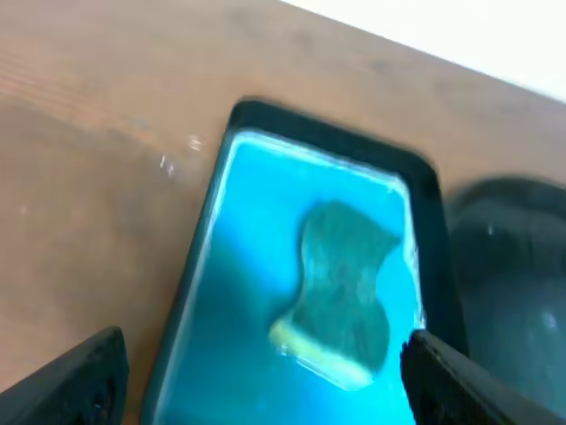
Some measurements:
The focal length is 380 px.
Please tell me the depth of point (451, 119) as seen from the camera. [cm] Depth: 48.6cm.
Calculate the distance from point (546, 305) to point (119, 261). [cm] approx 35.5cm
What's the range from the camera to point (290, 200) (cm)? I'd estimate 30.9cm.
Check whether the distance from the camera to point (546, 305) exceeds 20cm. yep
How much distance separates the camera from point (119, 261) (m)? Estimated at 0.243m.
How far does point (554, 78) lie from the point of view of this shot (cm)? It's 62.1cm away.
